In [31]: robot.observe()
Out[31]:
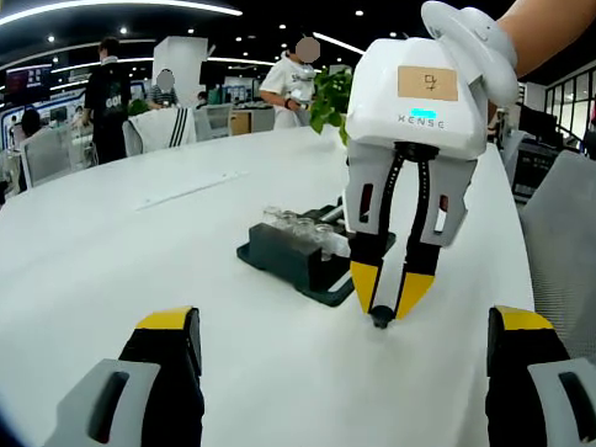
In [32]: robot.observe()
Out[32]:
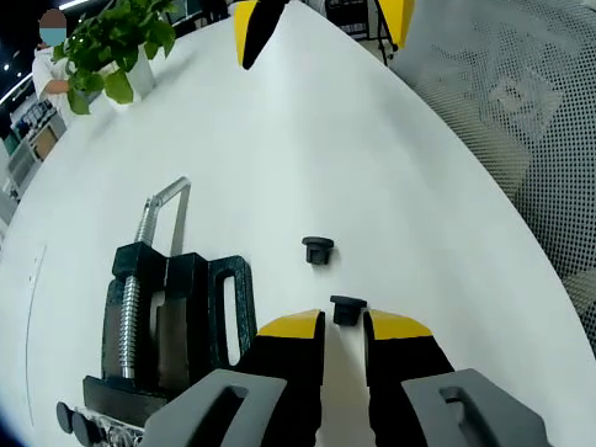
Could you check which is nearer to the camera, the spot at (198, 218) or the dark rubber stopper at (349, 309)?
the dark rubber stopper at (349, 309)
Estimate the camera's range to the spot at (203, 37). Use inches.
35.3 inches
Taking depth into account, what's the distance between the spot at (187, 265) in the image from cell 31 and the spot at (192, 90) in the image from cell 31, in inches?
243.6 inches
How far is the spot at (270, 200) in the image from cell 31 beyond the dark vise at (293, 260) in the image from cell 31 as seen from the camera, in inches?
8.8 inches
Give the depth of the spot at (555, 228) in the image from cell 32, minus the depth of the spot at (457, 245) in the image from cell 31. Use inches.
-7.1 inches
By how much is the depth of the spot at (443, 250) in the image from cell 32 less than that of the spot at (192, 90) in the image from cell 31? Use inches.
196.1 inches
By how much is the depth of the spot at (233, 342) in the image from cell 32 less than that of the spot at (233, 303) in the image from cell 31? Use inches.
3.6 inches
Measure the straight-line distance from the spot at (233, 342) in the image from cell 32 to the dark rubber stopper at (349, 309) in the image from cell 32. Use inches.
2.7 inches
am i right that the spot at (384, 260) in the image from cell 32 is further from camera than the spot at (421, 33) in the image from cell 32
no
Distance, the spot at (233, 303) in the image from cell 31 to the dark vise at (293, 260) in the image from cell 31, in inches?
2.8 inches
